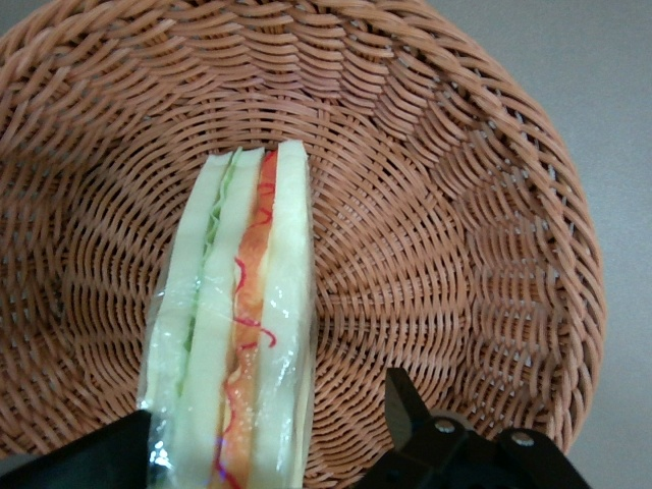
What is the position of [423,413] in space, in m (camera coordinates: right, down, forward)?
(0.028, 0.049, 0.117)

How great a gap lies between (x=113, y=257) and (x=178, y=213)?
1.71 inches

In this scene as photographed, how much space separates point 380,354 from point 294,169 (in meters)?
0.107

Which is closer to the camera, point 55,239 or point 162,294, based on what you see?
point 162,294

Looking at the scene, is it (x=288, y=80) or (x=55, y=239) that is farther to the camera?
(x=55, y=239)

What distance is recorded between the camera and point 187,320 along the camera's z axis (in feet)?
0.404

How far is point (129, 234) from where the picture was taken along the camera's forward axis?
200 millimetres

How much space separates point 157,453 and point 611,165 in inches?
9.33

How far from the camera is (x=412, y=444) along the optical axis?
10.2 cm

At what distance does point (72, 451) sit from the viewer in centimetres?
9.8

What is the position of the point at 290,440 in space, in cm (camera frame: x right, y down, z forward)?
(-1.1, 5.6, 11.5)

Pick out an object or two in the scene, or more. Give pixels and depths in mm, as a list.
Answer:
- sandwich (235, 337): 119 mm

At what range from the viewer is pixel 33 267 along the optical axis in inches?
7.75

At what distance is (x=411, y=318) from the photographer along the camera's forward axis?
0.656ft

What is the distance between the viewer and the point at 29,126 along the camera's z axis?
16.0 cm

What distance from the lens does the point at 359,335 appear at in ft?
0.674

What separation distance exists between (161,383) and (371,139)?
0.135 m

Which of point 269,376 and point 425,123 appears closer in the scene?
point 269,376
